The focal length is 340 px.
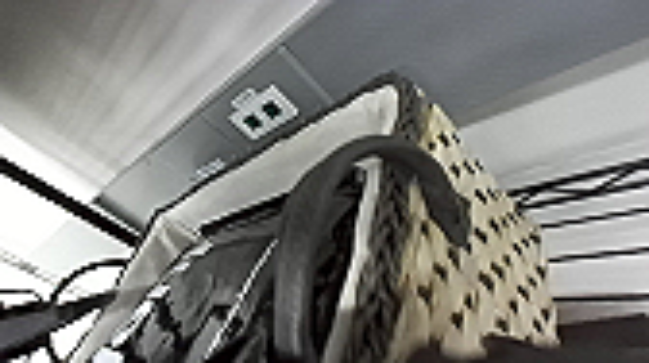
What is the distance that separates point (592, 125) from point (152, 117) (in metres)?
0.47

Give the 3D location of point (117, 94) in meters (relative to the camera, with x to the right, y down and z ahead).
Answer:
(-0.247, -0.113, 0.420)

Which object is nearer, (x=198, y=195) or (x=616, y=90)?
(x=616, y=90)

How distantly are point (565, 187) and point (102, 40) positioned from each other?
48.2 centimetres

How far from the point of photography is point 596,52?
19.8 centimetres

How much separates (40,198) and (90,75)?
1.696ft

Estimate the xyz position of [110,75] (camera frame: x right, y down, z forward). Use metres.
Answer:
(-0.242, -0.129, 0.397)

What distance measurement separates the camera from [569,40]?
0.645ft

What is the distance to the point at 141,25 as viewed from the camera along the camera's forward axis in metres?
0.33

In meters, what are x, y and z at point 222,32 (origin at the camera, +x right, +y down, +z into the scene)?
(-0.084, -0.137, 0.303)

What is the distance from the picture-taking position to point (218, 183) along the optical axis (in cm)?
34.6

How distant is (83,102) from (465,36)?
0.48 m

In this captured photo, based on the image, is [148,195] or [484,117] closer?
[484,117]

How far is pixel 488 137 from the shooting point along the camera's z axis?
1.034 ft

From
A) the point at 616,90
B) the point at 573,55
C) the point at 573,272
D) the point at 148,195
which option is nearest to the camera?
the point at 573,55

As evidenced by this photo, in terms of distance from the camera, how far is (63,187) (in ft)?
2.21

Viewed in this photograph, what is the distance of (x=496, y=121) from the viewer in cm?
30.1

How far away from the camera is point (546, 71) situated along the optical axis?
21.4 centimetres

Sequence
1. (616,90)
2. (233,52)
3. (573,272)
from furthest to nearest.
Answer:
1. (573,272)
2. (233,52)
3. (616,90)

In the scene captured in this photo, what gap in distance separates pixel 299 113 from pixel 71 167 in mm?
532

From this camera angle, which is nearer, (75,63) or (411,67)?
(411,67)

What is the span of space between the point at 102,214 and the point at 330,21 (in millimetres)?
583

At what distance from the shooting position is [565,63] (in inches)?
8.18
